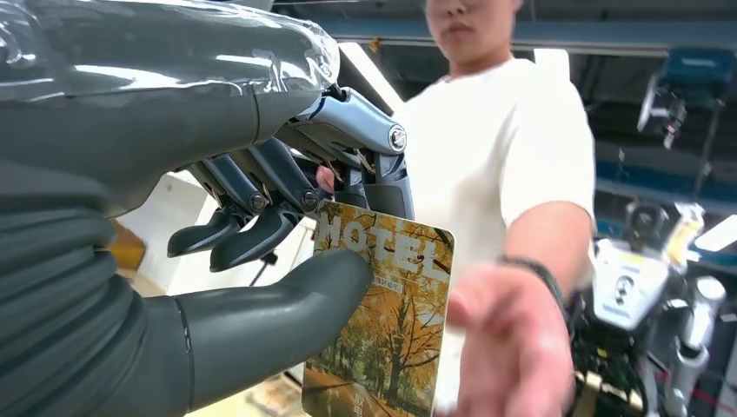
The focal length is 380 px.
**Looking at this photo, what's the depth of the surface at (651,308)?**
Approx. 1.6 meters

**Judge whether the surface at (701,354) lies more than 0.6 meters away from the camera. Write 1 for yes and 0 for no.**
1

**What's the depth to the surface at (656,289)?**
Approx. 1.6 meters

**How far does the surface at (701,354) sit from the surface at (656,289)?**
Approx. 0.3 meters

